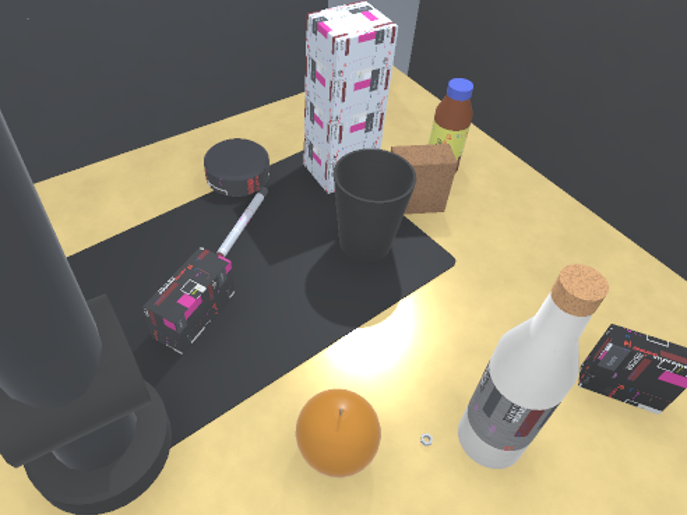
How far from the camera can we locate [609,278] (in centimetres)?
69.2

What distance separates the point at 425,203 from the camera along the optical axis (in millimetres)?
726

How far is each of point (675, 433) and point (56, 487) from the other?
55.5cm

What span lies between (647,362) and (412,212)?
31.2 centimetres

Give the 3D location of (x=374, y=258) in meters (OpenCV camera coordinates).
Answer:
(0.036, 0.001, 0.676)

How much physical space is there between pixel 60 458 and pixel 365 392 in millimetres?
277

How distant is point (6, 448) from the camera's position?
36.6 centimetres

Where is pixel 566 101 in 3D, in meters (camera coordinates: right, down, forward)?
(0.300, -0.212, 0.799)

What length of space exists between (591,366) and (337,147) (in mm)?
366

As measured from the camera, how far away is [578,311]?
1.234 ft

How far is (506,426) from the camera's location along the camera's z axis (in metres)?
0.471

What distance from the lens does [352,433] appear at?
472 millimetres

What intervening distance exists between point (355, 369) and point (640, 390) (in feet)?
0.879

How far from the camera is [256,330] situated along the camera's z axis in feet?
1.988

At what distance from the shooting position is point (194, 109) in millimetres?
1056

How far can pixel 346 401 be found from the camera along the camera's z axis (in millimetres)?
489

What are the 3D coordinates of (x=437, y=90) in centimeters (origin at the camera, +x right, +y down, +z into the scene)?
(16.1, -28.8, 99.8)
